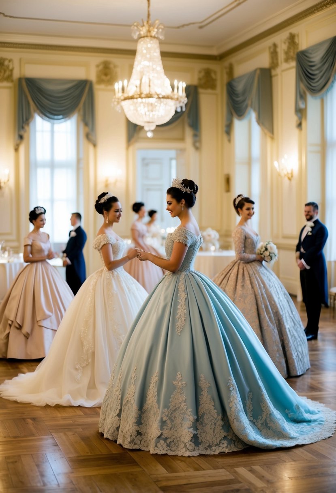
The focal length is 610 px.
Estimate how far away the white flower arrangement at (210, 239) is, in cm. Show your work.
Edges: (210, 228), (210, 251)
Real size ≈ 35.6 cm
Size in pixels = 251 − 228 = 23 px
Depth = focal length × real size / size in pixels = 610 × 35.6 / 23 = 944.2 cm
